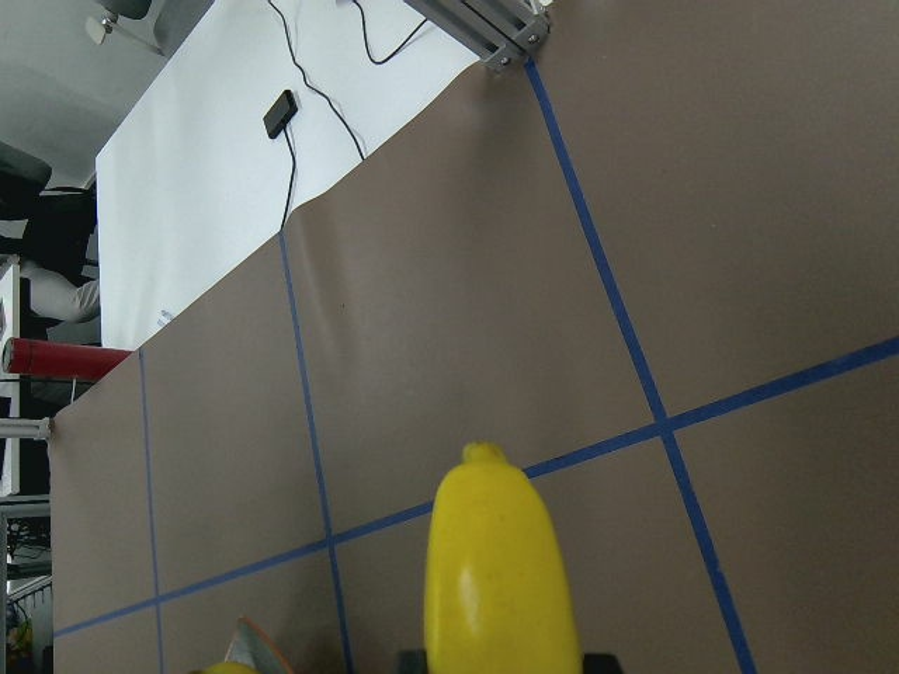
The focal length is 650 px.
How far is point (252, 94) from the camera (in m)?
1.154
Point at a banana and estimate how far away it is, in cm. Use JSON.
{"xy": [497, 597], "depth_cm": 14.4}
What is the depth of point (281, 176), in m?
1.060
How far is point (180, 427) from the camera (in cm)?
95.8
